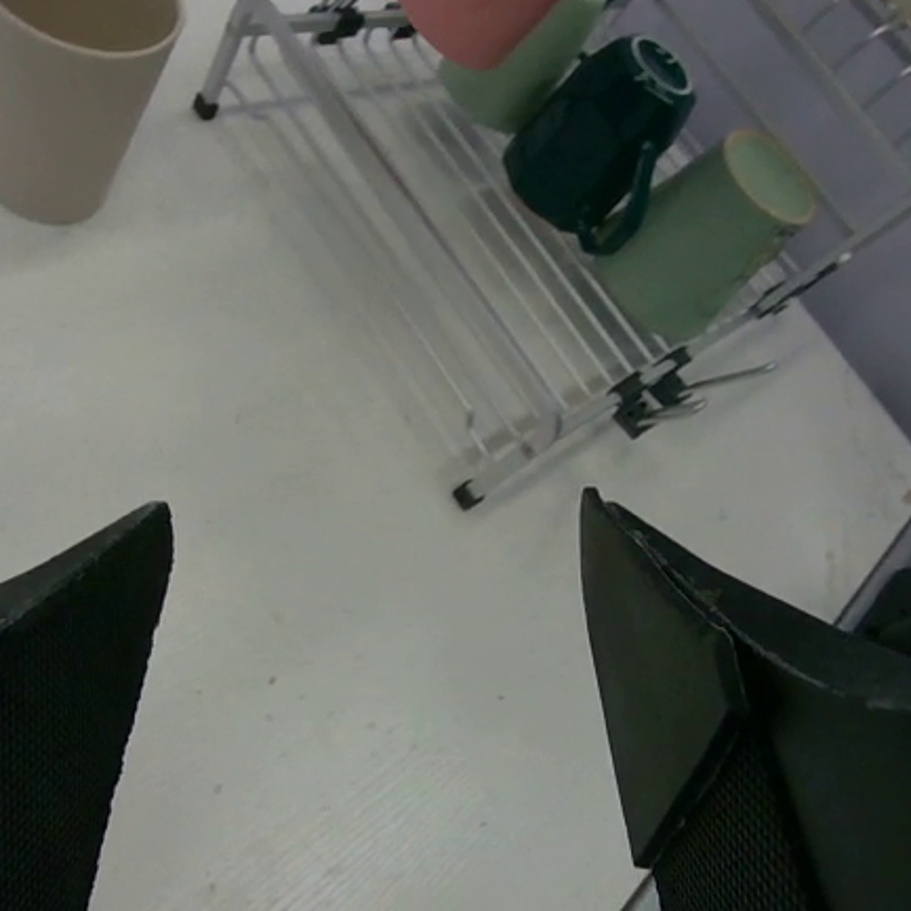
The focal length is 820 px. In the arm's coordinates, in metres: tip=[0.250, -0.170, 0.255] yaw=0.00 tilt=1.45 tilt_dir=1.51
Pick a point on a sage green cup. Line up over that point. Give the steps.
Sage green cup: pixel (710, 228)
Where the gripper would land: (120, 776)
Gap right in the picture ≈ 0.265 m
Gap up in the picture ≈ 0.306 m
Picture right, in the arm's axes = (cos(yaw), sin(yaw)) = (cos(0.00), sin(0.00)) = (1.000, 0.000)
Picture up, in the arm's axes = (-sin(yaw), cos(yaw)) = (0.000, 1.000)
Move = gap right × picture right + gap up × picture up = 0.265 × (1.000, 0.000) + 0.306 × (0.000, 1.000) = (0.265, 0.306) m
Target = tip + move = (0.250, -0.170) + (0.265, 0.306) = (0.515, 0.136) m
Length of the move = √(0.265² + 0.306²) = 0.405 m
Lined up to begin with (within 0.02 m)? 0.405 ≥ 0.02, so no
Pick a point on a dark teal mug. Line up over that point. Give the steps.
Dark teal mug: pixel (604, 133)
Where the gripper would land: (120, 776)
Gap right in the picture ≈ 0.196 m
Gap up in the picture ≈ 0.357 m
Picture right, in the arm's axes = (cos(yaw), sin(yaw)) = (cos(0.00), sin(0.00)) = (1.000, 0.000)
Picture up, in the arm's axes = (-sin(yaw), cos(yaw)) = (0.000, 1.000)
Move = gap right × picture right + gap up × picture up = 0.196 × (1.000, 0.000) + 0.357 × (0.000, 1.000) = (0.196, 0.357) m
Target = tip + move = (0.250, -0.170) + (0.196, 0.357) = (0.446, 0.187) m
Length of the move = √(0.196² + 0.357²) = 0.407 m
Lined up to begin with (within 0.02 m)? 0.407 ≥ 0.02, so no
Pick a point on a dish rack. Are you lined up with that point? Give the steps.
Dish rack: pixel (405, 259)
Where the gripper would land: (120, 776)
Gap right in the picture ≈ 0.119 m
Gap up in the picture ≈ 0.323 m
Picture right, in the arm's axes = (cos(yaw), sin(yaw)) = (cos(0.00), sin(0.00)) = (1.000, 0.000)
Picture up, in the arm's axes = (-sin(yaw), cos(yaw)) = (0.000, 1.000)
Move = gap right × picture right + gap up × picture up = 0.119 × (1.000, 0.000) + 0.323 × (0.000, 1.000) = (0.119, 0.323) m
Target = tip + move = (0.250, -0.170) + (0.119, 0.323) = (0.369, 0.153) m
Length of the move = √(0.119² + 0.323²) = 0.344 m
Lined up (within 0.02 m)? 0.344 ≥ 0.02, so no
